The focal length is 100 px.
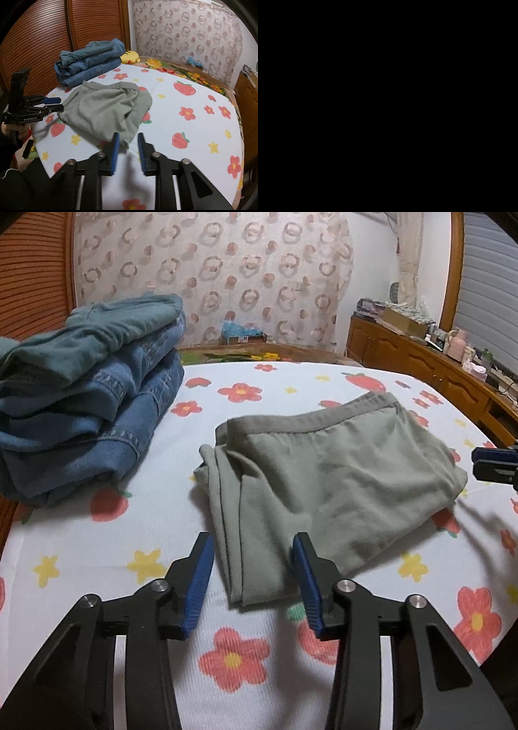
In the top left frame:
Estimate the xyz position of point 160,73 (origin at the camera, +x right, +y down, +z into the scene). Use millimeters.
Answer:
(125, -142, 357)

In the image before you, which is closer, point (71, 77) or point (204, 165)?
point (204, 165)

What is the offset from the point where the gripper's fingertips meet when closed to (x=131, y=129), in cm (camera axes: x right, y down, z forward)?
(0.5, -0.4, 5.0)

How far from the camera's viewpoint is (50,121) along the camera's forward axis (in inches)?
8.79

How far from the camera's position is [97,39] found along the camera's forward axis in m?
0.792

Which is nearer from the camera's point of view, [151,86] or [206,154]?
[206,154]

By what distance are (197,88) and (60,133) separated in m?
0.422

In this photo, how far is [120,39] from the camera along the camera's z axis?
1047mm

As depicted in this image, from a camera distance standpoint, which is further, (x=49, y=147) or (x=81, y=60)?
(x=81, y=60)

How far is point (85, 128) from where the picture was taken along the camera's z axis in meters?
0.177

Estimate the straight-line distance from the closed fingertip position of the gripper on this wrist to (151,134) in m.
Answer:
0.065

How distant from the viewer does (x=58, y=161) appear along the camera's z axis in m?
0.145

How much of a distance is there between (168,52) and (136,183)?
211.5 centimetres

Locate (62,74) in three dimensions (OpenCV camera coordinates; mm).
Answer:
(-246, -139, 304)

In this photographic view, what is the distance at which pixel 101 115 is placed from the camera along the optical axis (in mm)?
183

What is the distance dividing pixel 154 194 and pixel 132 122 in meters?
0.130

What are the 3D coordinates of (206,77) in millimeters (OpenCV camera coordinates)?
(962, -402, 904)

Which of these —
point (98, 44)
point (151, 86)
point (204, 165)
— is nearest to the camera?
point (204, 165)

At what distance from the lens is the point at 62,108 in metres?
0.215

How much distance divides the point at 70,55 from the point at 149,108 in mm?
312

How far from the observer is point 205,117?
194 millimetres

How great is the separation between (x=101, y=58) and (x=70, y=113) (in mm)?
262

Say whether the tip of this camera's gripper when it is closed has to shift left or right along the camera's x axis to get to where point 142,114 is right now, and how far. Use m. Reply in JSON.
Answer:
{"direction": "right", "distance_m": 0.029}

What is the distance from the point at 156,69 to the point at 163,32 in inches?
44.75

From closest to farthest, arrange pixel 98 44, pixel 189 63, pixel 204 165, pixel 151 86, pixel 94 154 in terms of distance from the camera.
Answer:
pixel 94 154, pixel 204 165, pixel 151 86, pixel 98 44, pixel 189 63

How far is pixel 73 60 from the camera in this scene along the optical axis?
0.287 meters

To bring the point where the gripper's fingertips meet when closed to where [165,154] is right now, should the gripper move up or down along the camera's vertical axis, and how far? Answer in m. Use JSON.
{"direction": "down", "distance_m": 0.035}
